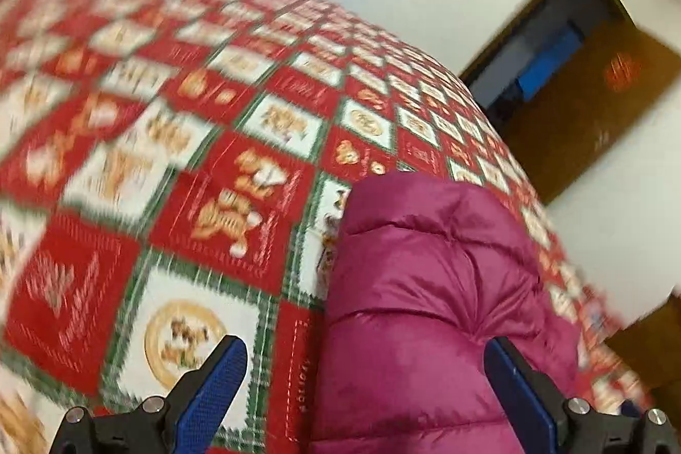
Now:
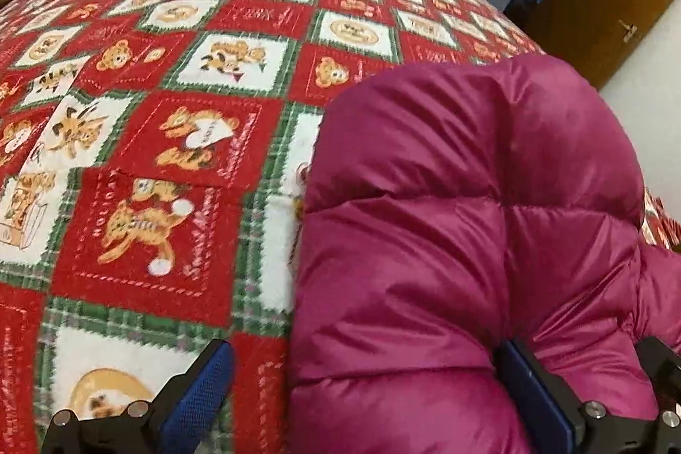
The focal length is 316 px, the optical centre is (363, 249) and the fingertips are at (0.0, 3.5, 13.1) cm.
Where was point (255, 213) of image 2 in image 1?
[299, 235]
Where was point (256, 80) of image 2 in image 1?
[299, 146]
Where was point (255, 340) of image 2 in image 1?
[294, 307]
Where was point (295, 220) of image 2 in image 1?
[321, 246]
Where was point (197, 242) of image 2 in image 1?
[263, 242]
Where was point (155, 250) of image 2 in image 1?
[234, 239]
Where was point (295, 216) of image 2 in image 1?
[322, 244]
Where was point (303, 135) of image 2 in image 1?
[328, 195]
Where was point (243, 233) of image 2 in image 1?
[291, 245]
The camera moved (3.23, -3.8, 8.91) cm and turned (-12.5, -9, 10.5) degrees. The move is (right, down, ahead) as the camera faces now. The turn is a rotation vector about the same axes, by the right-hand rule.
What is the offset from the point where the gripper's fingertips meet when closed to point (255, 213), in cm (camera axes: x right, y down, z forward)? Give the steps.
In image 1: (299, 235)
Lens distortion: small
With the camera's turn undone = (299, 235) rotated by (12.5, 9, -10.5) degrees = (340, 173)
Shift in x = 340 − 255 = 85 px
Pixels from centre = 340 − 363 = -23 px
Depth = (focal length × move right − pixels from centre × move ahead) / shift = (316 × 3.23 − (-23) × 8.91) / 85 = (1020.68 − (-204.93)) / 85 = 1225.61 / 85 = 14.4 cm
Right of the camera ≈ -5.2 cm
Down from the camera ≈ -1.7 cm
From the fingertips = (right, down, depth) − fingertips = (-5.2, -1.7, 14.4) − (0.0, 3.5, 13.1) = (-5.2, -5.2, 1.3) cm
If I closed now, would that point be between the fingertips? no
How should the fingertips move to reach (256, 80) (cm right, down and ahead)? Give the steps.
In image 1: (299, 146)
Lens distortion: too large to triangulate
Depth ≈ 18.7 cm
Right of the camera ≈ -7.4 cm
Down from the camera ≈ -11.7 cm
From the fingertips = (right, down, depth) − fingertips = (-7.4, -11.7, 18.7) − (0.0, 3.5, 13.1) = (-7.4, -15.2, 5.6) cm
If I closed now, would that point be between the fingertips? no
